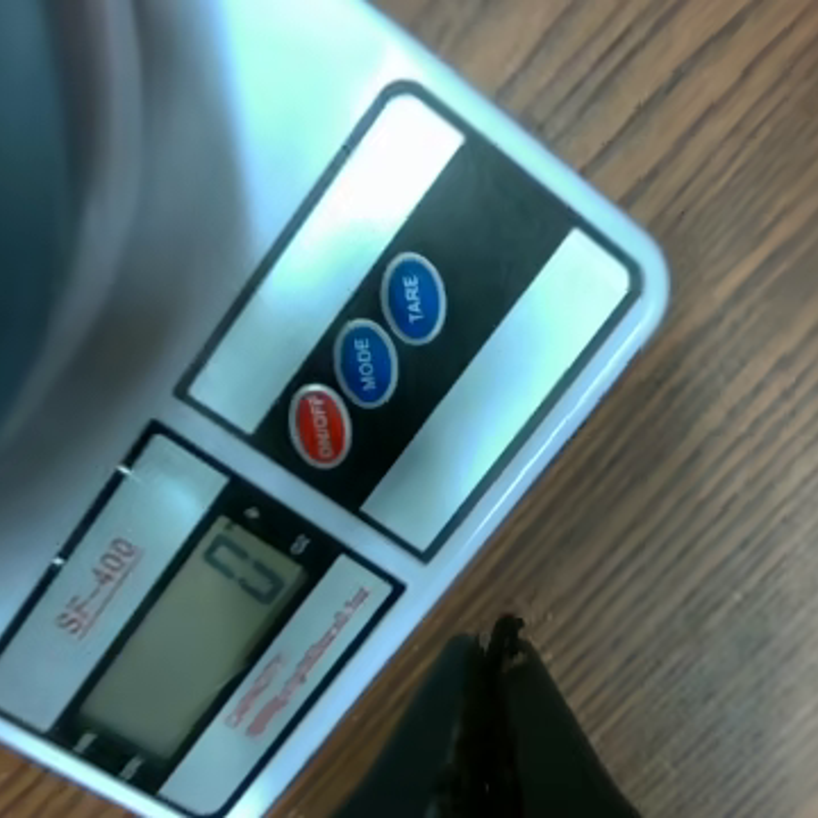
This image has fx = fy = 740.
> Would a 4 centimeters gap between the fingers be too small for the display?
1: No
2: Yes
1
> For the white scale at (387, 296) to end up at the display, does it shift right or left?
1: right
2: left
2
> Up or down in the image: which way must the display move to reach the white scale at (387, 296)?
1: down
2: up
2
